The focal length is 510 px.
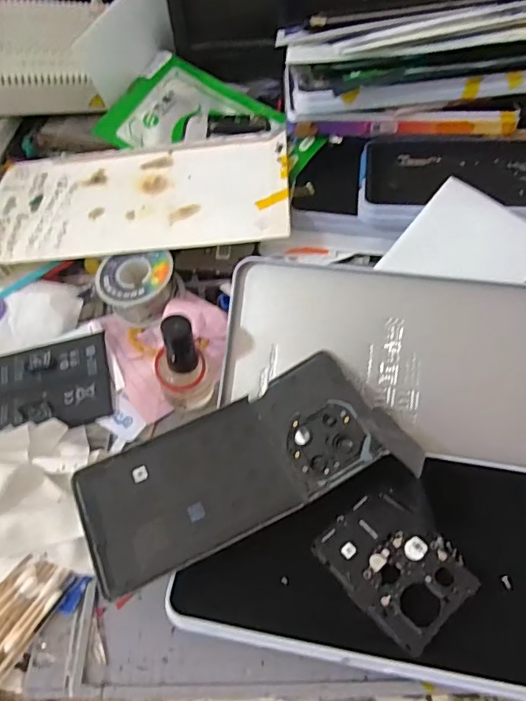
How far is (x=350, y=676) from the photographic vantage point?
23.4 cm

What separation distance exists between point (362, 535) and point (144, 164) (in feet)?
1.051

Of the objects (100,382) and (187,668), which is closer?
(187,668)

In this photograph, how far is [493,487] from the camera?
0.871 feet

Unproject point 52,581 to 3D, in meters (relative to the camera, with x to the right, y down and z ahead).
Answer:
(-0.108, 0.118, 0.260)

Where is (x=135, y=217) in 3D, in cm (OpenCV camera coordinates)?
(-9.3, -9.7, 37.1)

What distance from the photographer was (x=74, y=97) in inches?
17.52

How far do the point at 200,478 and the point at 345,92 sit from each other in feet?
0.939

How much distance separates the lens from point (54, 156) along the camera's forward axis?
435 millimetres

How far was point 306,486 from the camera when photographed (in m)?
0.261

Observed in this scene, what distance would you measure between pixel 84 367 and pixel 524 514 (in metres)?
0.272

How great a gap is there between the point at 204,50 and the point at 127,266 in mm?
229

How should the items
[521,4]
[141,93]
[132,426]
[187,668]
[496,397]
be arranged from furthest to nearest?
1. [141,93]
2. [521,4]
3. [132,426]
4. [496,397]
5. [187,668]

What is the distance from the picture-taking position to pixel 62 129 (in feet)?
1.449

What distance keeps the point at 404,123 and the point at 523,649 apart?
352 mm

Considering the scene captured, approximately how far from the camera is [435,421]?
28.8 centimetres

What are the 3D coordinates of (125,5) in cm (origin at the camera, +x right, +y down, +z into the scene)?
(-11.0, -27.6, 40.6)

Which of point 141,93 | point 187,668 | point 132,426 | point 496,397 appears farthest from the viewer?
point 141,93

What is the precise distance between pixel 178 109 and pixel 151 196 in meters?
0.103

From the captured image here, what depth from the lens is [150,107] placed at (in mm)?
431

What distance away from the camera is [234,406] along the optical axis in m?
0.294

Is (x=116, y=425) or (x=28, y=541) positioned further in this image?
(x=116, y=425)

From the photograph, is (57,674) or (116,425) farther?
(116,425)
